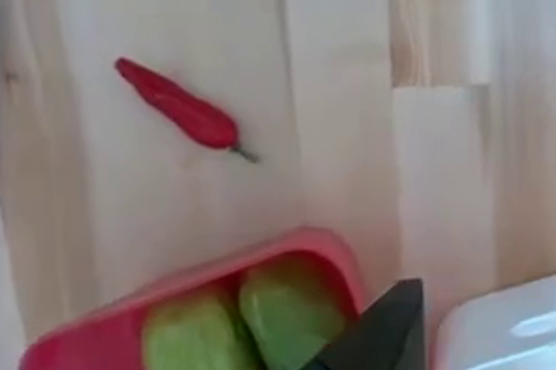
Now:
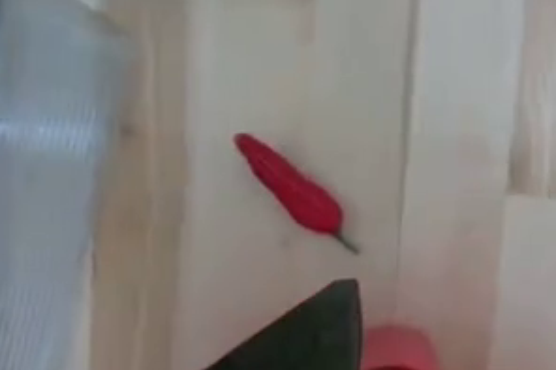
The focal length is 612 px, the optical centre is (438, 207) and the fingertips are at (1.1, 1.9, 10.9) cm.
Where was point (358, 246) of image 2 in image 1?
[257, 156]
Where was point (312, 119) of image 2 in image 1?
[192, 41]
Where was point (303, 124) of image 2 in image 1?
[184, 48]
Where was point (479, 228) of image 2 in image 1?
[372, 123]
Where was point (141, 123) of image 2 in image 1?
[22, 66]
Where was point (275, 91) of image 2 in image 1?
[149, 15]
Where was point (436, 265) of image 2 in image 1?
[337, 164]
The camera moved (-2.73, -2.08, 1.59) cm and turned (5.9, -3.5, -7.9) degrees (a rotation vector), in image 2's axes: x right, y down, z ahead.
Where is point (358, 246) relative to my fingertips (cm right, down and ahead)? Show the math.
Match in image 1: (257, 156)
Lens distortion: small
Corrected for the turn = (257, 156) rotated by (-5.9, 3.5, 7.9) degrees = (302, 198)
Disparity in x = 302 - 358 = -56 px
Pixels from centre = 302 - 438 = -136 px
Depth = (focal length * move right - pixels from centre * move ahead) / disparity = (612 * (-2.73) - (-136) * 1.59) / (-56) = (-1670.76 - (-216.24)) / (-56) = -1454.52 / (-56) = 26.0 cm
Right of the camera = (x - centre x) * depth / focal length = (358 - 438) * 26.0 / 612 = -3.4 cm
Down from the camera = (y - centre y) * depth / focal length = (246 - 207) * 26.0 / 612 = 1.7 cm
From the fingertips = (right, down, depth) - fingertips = (-3.4, 1.7, 26.0) - (1.1, 1.9, 10.9) = (-4.5, -0.2, 15.1) cm
Would closing now pinch that exact spot? no
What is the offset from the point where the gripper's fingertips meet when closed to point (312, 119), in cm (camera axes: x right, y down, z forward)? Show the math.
Match in image 1: (192, 41)
Lens distortion: small
Corrected for the turn = (192, 41) rotated by (-5.9, 3.5, 7.9) degrees = (259, 82)
Disparity in x = 259 - 312 = -53 px
Pixels from centre = 259 - 438 = -179 px
Depth = (focal length * move right - pixels from centre * move ahead) / disparity = (612 * (-2.73) - (-179) * 1.59) / (-53) = (-1670.76 - (-284.61)) / (-53) = -1386.15 / (-53) = 26.2 cm
Right of the camera = (x - centre x) * depth / focal length = (312 - 438) * 26.2 / 612 = -5.4 cm
Down from the camera = (y - centre y) * depth / focal length = (119 - 207) * 26.2 / 612 = -3.8 cm
From the fingertips = (right, down, depth) - fingertips = (-5.4, -3.8, 26.2) - (1.1, 1.9, 10.9) = (-6.5, -5.7, 15.3) cm
Would closing now pinch that exact spot? no
